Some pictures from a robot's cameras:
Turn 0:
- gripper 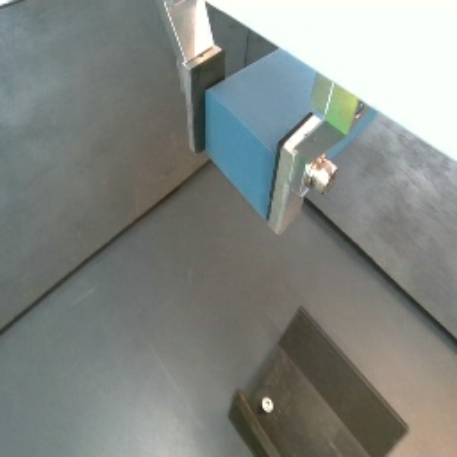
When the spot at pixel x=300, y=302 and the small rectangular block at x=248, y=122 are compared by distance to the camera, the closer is the small rectangular block at x=248, y=122.
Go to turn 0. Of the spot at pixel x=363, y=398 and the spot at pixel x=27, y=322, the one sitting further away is the spot at pixel x=27, y=322.
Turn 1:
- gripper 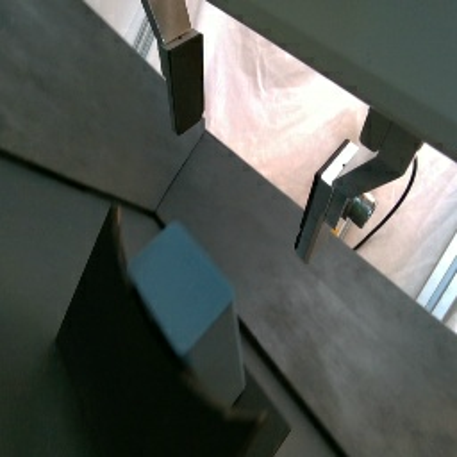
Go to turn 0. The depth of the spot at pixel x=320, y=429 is 0.27 m.
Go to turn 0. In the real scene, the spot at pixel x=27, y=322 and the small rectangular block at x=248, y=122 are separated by 0.31 m, point to point.
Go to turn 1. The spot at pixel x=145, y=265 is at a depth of 0.14 m.
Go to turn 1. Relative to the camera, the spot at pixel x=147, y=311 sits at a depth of 0.14 m.
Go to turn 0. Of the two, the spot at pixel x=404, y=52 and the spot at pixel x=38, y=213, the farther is the spot at pixel x=38, y=213.
